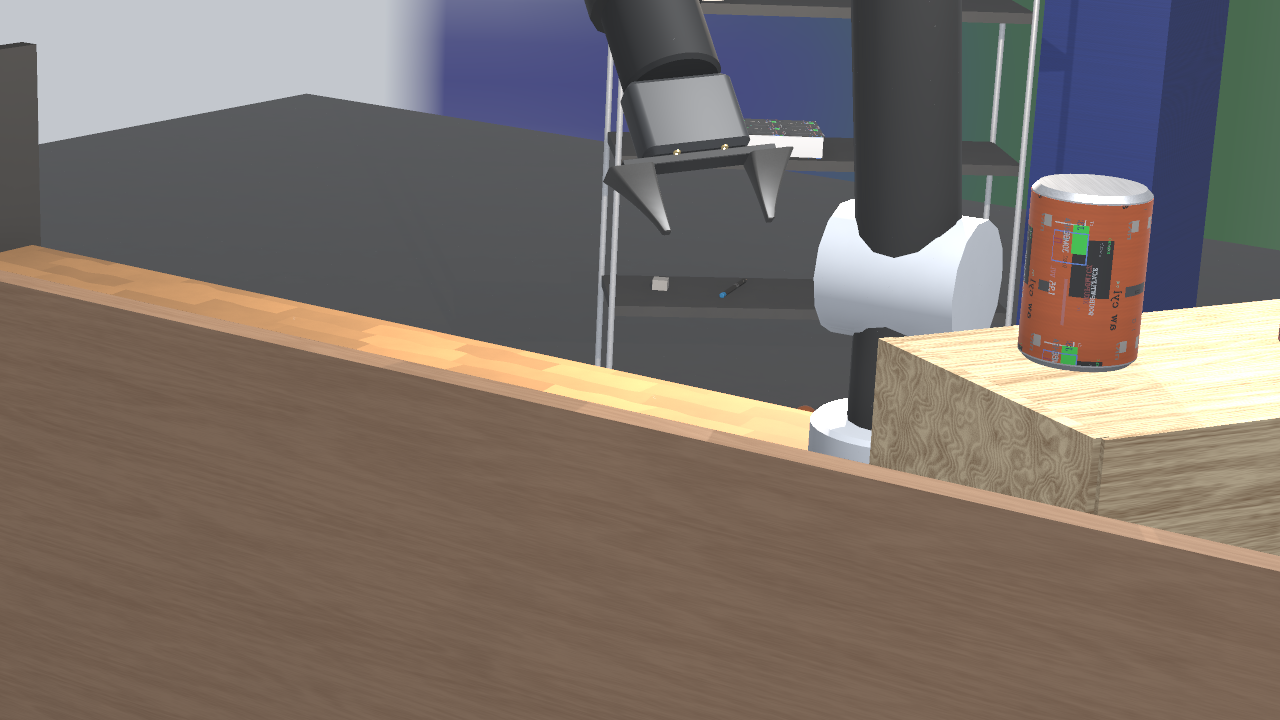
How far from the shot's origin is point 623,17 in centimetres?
165.7

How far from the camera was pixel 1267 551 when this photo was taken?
1.46 meters

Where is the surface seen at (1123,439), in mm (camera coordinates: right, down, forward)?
(271, 45, 1382)

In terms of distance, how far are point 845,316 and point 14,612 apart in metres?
0.69

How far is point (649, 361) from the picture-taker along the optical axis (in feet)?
16.39

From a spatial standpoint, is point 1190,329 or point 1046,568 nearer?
point 1046,568

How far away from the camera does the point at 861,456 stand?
1914mm

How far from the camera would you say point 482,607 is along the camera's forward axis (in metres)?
1.35

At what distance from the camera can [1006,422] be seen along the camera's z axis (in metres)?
1.45

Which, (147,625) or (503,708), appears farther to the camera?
(147,625)

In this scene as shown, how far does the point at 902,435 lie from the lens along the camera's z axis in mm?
1548

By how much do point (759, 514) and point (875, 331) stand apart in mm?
697

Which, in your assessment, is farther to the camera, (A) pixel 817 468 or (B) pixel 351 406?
(B) pixel 351 406

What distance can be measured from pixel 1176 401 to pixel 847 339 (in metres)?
3.77

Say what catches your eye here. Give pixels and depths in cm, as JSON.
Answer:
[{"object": "can", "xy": [1085, 272], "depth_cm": 148.9}]

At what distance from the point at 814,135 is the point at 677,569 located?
2.35 meters

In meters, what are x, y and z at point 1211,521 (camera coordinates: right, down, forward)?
(0.331, 0.094, 1.430)

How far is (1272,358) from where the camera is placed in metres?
1.56
